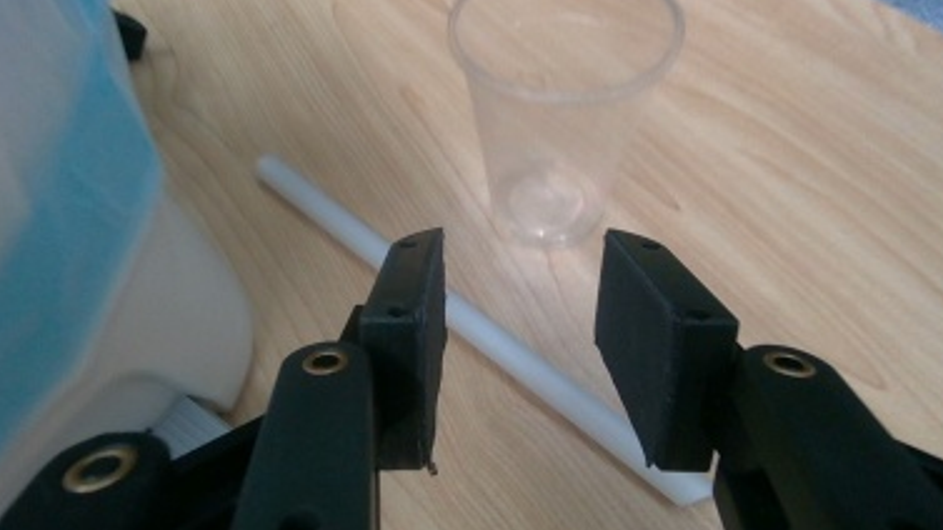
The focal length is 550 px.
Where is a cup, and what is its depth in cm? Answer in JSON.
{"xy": [564, 96], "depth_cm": 15.1}
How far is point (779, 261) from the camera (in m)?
0.222
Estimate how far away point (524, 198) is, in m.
0.208
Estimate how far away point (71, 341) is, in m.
0.115
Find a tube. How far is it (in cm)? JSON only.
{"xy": [466, 328], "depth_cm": 21.3}
